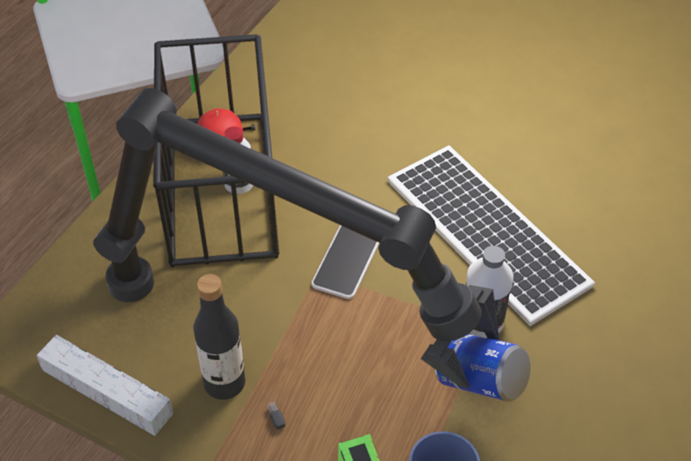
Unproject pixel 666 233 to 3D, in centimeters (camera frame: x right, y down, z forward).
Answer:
(51.5, 0.4, 169.2)

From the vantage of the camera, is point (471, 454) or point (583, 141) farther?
point (583, 141)

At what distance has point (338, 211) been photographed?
1250mm

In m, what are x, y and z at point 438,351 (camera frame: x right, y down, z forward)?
(0.116, 0.151, 1.316)

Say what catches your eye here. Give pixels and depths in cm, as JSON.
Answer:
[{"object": "plug", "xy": [276, 415], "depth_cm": 145.7}, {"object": "bottle", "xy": [218, 342], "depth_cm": 138.3}]

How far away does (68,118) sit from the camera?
321.2 cm

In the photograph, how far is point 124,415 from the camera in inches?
57.54

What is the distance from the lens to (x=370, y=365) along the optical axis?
5.007 ft

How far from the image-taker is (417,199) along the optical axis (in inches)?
67.65

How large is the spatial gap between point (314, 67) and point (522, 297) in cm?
63.0

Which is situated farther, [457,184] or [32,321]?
[457,184]

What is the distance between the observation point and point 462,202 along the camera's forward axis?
5.625 ft

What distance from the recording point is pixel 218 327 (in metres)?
1.372

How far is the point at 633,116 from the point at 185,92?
1.760 metres

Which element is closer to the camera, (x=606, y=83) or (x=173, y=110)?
(x=173, y=110)

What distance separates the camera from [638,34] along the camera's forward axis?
2.013 meters

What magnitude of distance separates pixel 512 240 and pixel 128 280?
0.597m

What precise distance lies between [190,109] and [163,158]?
0.284 m
